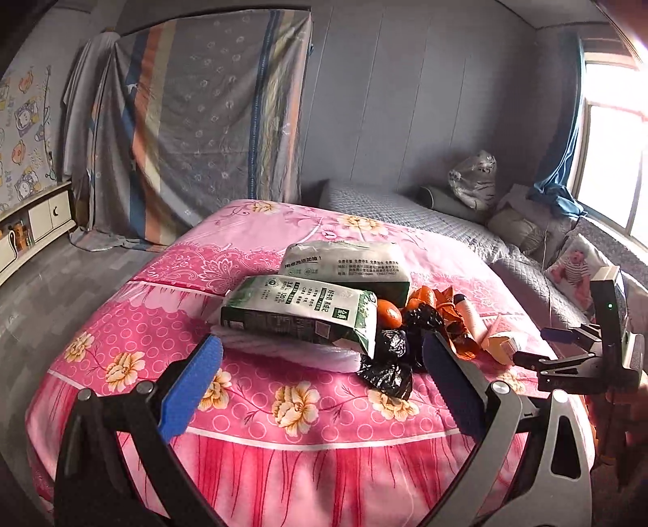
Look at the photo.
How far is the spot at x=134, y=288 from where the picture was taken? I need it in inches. 10.7 inches
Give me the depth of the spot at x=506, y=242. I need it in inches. 55.8 inches
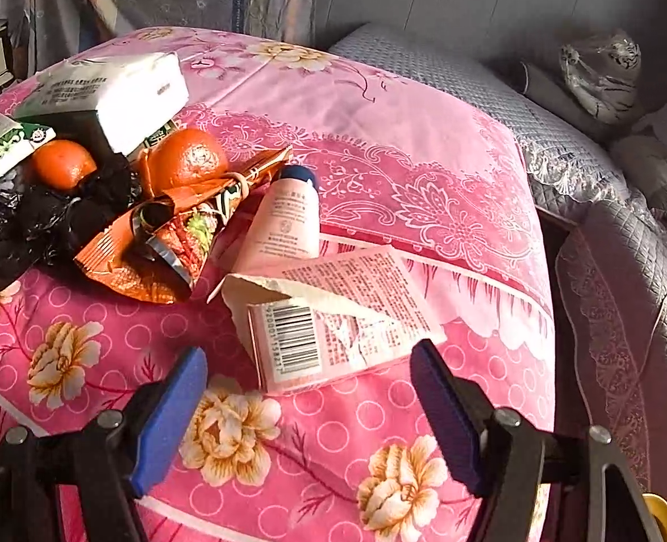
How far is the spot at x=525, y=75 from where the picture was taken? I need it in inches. 49.0 inches
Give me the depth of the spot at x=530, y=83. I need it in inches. 48.7 inches
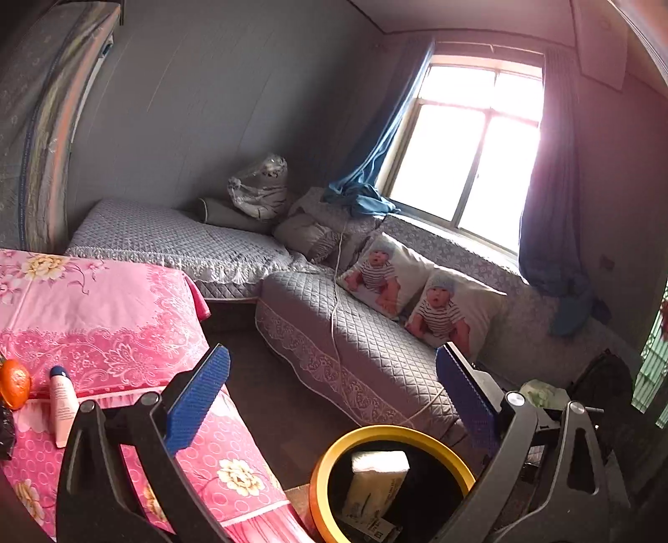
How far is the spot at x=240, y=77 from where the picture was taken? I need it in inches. 56.4 inches
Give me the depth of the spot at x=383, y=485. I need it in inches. 11.4 inches
